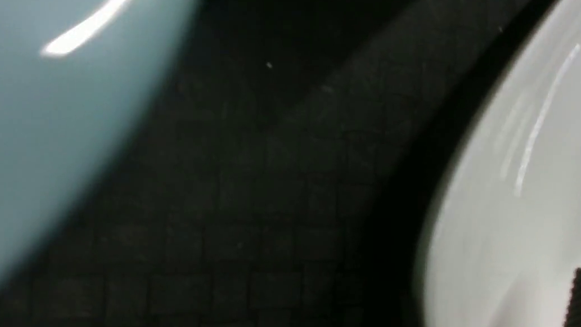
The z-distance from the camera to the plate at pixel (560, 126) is 139 mm.
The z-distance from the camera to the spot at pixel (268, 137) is 112 mm.
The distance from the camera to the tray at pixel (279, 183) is 112 mm.
